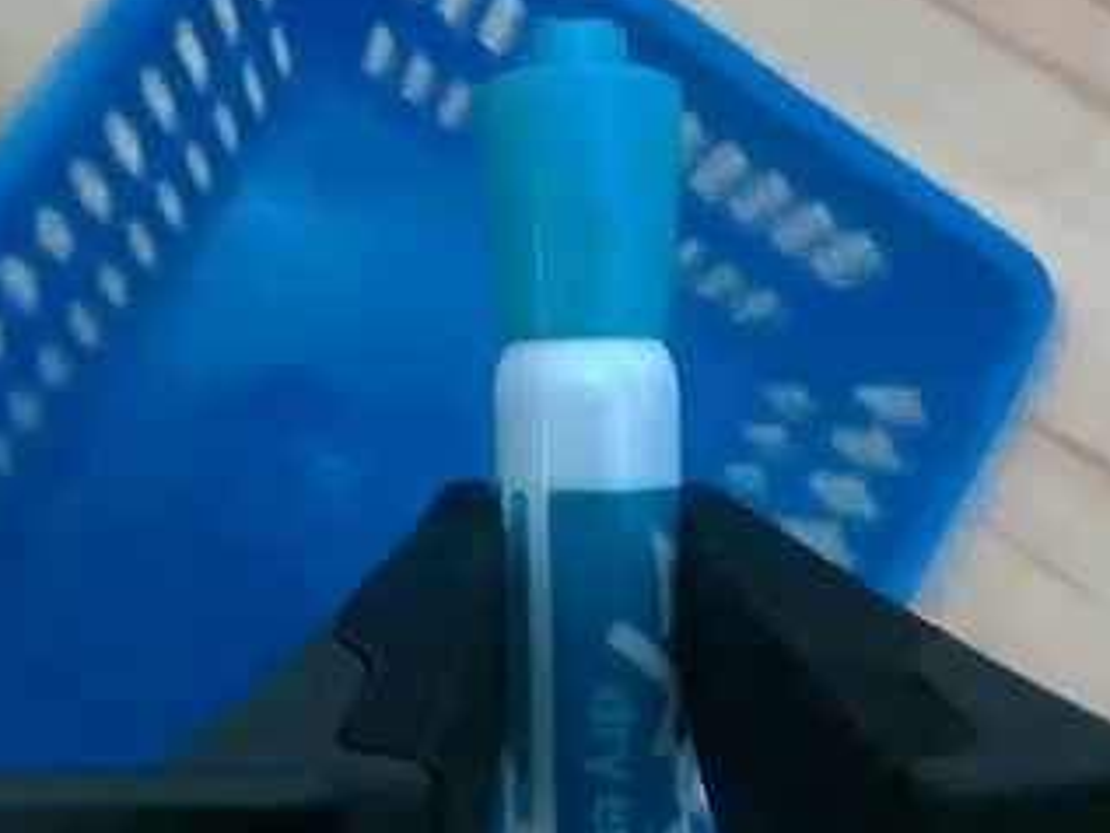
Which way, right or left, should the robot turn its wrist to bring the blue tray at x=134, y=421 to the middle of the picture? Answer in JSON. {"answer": "left"}
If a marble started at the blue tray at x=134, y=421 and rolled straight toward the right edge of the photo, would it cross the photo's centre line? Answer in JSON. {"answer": "yes"}
